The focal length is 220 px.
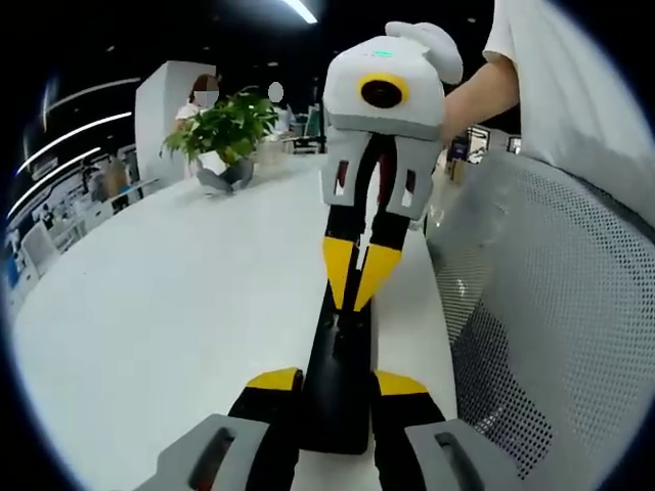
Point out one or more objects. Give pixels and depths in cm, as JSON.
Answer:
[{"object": "white table", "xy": [155, 307], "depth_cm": 16.0}, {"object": "potted plant", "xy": [220, 129], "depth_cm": 44.8}, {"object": "slim black remote control", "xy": [338, 353], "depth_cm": 12.7}]

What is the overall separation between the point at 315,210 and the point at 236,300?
0.236 meters

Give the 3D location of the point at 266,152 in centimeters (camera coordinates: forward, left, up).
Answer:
(56.4, 21.8, 33.3)

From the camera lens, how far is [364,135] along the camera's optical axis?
13.1 cm

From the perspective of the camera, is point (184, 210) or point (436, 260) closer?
point (436, 260)

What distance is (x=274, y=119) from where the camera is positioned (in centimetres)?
53.9

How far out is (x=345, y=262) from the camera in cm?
14.1

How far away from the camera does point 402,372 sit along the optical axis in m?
0.126

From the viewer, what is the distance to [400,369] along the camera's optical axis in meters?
0.128

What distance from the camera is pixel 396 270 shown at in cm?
22.4

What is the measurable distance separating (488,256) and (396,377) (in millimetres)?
171

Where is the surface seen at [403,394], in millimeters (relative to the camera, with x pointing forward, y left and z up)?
(81, -29, -58)

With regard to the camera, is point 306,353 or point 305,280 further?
point 305,280

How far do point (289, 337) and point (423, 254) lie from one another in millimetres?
186

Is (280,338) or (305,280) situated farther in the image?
(305,280)

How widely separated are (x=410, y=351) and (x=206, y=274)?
0.219m

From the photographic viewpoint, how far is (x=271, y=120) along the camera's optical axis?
20.82 inches

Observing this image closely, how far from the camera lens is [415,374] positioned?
0.408ft
